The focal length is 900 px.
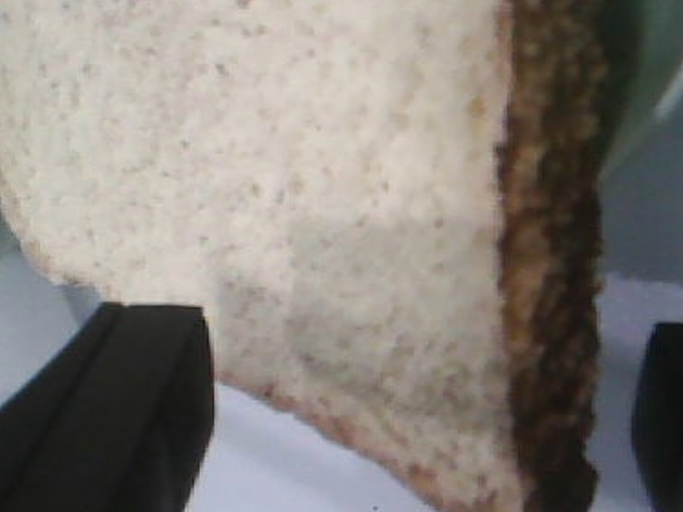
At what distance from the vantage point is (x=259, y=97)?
123 millimetres

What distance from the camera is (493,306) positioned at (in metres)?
0.097

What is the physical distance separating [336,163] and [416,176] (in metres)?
0.015

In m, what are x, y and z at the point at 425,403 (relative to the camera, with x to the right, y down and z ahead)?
(0.010, 0.018, 0.109)

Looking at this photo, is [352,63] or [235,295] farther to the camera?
[235,295]

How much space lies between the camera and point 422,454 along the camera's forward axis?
0.111m

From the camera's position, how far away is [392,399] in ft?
0.372

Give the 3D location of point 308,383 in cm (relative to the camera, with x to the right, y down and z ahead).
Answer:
(-0.4, 1.7, 12.6)

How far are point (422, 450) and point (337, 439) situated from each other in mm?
17

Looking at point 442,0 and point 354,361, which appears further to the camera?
point 354,361

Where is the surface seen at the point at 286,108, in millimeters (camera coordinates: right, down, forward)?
(-7, -19, 119)

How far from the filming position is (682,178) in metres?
0.117

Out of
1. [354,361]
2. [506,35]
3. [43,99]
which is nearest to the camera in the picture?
[506,35]

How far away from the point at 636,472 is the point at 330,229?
73 millimetres

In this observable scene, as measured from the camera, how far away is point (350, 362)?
119 mm

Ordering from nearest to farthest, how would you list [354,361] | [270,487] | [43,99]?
[354,361] < [43,99] < [270,487]

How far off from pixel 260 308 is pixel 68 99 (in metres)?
0.056

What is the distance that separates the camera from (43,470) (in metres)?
0.084

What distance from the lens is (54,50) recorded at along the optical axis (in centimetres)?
15.8

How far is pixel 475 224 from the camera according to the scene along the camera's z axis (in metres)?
0.096

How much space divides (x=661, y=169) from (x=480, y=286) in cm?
3.8

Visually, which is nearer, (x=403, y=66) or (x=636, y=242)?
(x=403, y=66)

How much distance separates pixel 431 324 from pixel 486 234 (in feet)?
0.050
